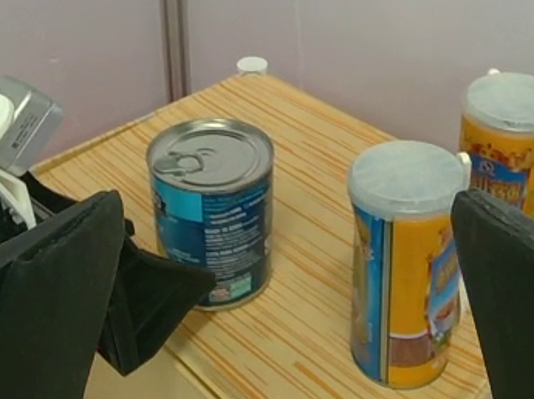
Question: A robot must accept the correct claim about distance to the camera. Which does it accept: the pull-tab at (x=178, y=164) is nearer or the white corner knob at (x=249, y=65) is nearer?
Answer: the pull-tab is nearer

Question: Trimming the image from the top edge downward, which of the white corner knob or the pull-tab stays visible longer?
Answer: the pull-tab

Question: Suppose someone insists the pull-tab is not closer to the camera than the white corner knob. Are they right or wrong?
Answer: wrong

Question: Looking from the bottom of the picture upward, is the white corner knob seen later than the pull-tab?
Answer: yes

